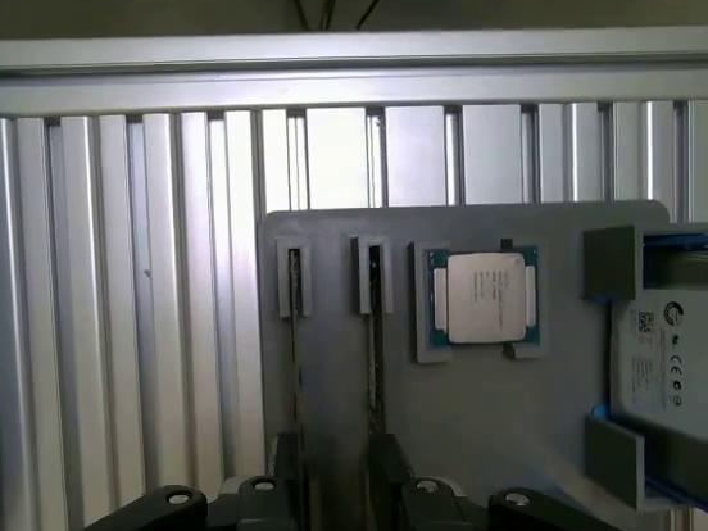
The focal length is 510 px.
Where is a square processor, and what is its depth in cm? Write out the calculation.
Pixel: (490, 296)
Endpoints: (489, 252), (491, 342)
Apparent span = sqrt((491 - 489)^2 + (342 - 252)^2) = 90 px
Real span ≈ 4.2 cm
Distance = focal length * real span / apparent span = 510 * 4.2 / 90 = 23.8 cm
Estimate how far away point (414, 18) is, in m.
1.045
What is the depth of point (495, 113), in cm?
25.6
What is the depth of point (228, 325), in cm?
25.8
